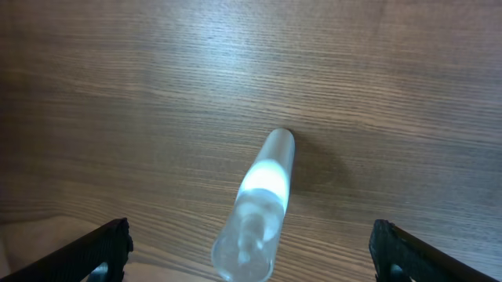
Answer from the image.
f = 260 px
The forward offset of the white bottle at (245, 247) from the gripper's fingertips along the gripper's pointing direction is 0.6 inches.
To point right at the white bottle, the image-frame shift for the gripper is down.
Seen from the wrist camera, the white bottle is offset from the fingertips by 0.1 inches left.
